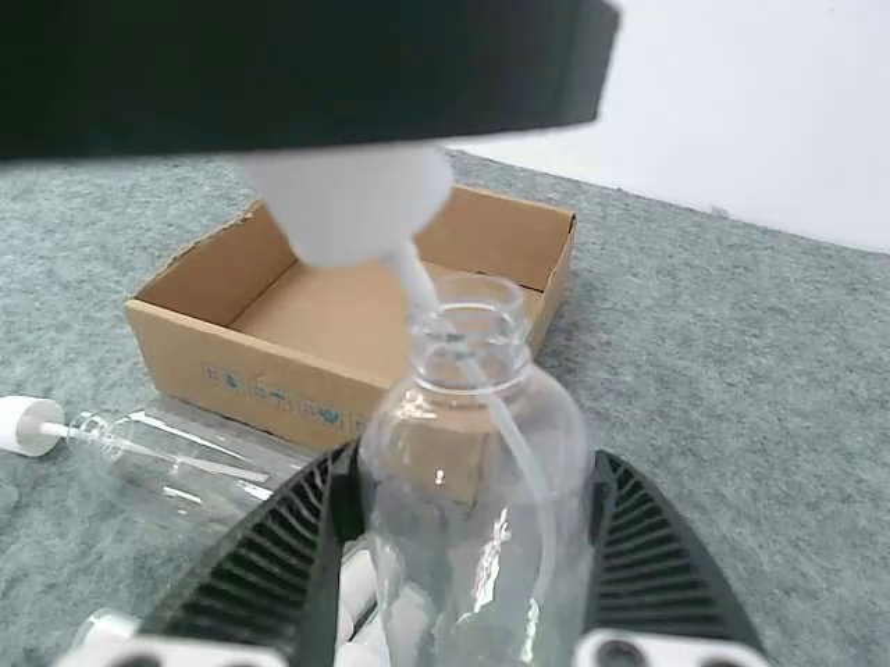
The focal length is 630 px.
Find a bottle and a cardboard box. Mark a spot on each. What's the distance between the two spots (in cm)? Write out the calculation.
Bottle: pixel (477, 455), depth ≈ 10.7 cm
Cardboard box: pixel (267, 327), depth ≈ 32.4 cm
Gap in the image plane ≈ 9.7 cm
Depth gap = 32.4 - 10.7 = 21.7 cm
Total distance = √(gap in the image plane² + depth gap²) = √(9.7² + 21.7²) = 23.8 cm
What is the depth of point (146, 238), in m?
0.385
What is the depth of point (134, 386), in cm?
29.0
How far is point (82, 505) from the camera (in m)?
0.244
